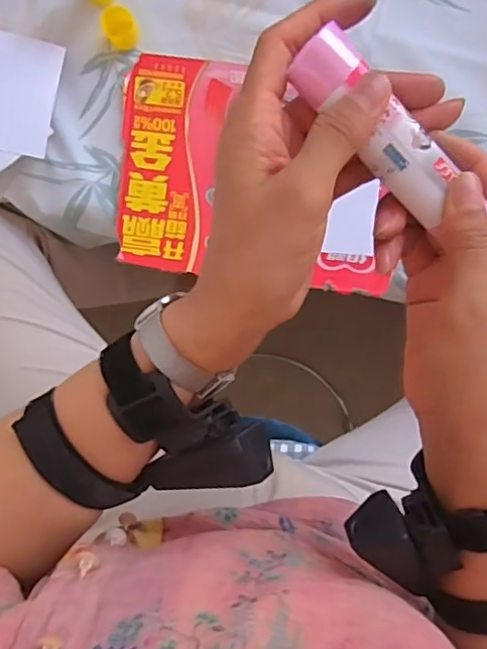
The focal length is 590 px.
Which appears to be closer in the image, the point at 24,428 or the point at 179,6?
the point at 24,428

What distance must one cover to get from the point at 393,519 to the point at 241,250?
0.515ft

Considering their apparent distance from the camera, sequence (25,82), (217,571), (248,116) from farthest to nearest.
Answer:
(25,82) > (217,571) > (248,116)

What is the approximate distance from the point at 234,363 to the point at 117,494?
99 millimetres

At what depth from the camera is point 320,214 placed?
0.250 metres

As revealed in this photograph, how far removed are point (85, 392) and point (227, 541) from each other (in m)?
0.115

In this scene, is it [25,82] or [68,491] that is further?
[25,82]

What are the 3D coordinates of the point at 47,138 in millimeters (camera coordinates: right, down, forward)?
(-182, -172, 569)

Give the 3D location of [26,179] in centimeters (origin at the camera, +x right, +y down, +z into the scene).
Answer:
(-21.2, -14.0, 59.6)

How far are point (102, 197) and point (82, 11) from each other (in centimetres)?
17.6

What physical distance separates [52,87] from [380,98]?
0.409 meters

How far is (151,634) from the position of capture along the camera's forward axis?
9.27 inches

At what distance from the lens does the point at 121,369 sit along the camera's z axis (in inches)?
11.38

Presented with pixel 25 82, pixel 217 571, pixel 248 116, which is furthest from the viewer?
pixel 25 82

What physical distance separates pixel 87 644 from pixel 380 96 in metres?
0.259

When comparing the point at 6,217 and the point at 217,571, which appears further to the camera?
the point at 6,217

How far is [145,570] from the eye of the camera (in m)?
0.281

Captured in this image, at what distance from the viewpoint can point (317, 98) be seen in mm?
270

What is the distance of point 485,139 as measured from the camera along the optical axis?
558mm

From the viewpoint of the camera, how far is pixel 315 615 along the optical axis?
0.269 metres

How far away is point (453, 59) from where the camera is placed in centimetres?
57.7

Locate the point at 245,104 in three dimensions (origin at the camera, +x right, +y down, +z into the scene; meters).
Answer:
(0.001, -0.096, 0.263)

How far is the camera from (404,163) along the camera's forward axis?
0.276 metres
